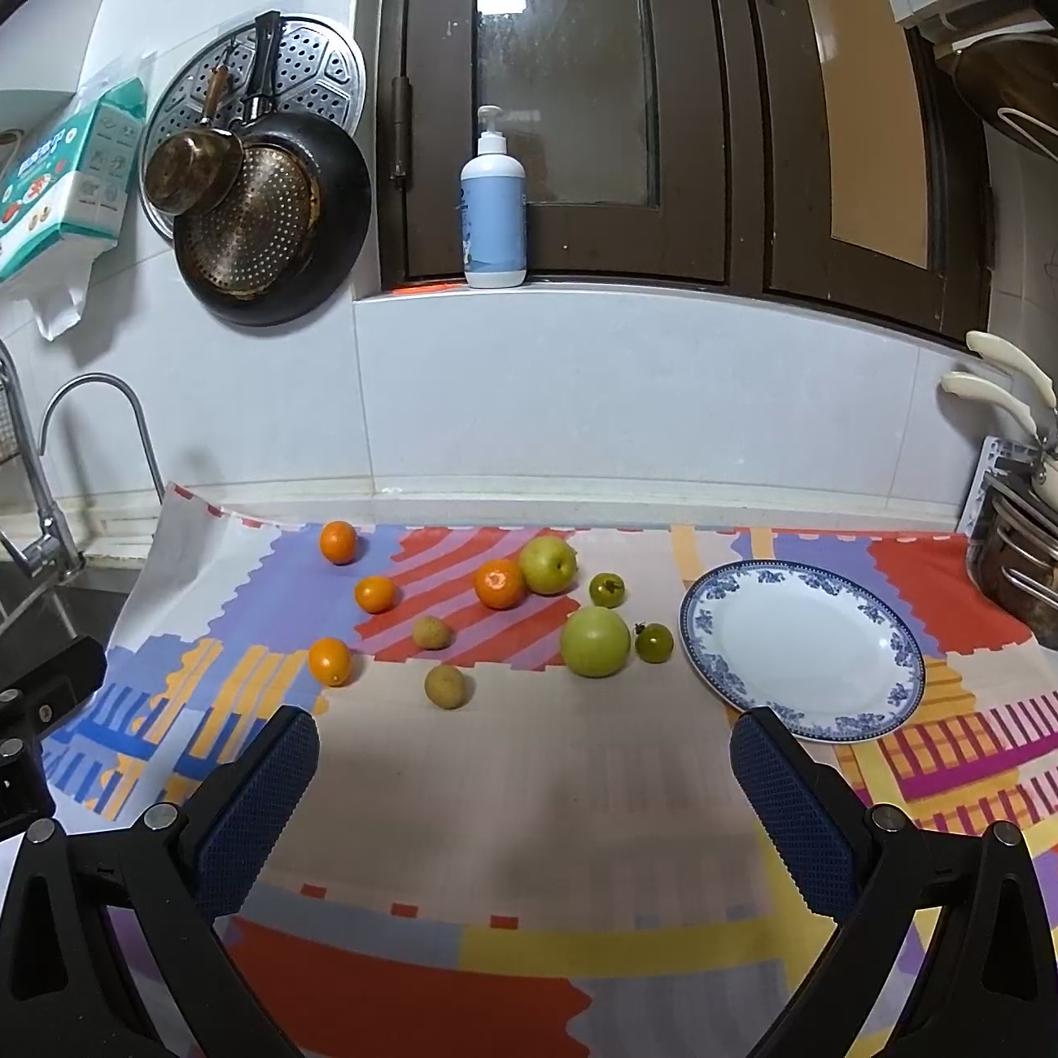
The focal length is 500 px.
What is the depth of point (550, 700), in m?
0.327
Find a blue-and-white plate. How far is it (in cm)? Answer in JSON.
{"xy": [800, 640], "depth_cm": 36.2}
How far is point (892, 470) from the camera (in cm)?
45.5
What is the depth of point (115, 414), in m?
0.474
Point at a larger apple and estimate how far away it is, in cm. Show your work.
Position in the image: (547, 560)
Edge pixels: (547, 535), (547, 595)
Apparent size = 595 - 535 = 60 px
Actual size: about 4.9 cm
Depth = focal length * actual size / apparent size = 500 * 4.9 / 60 = 40.8 cm
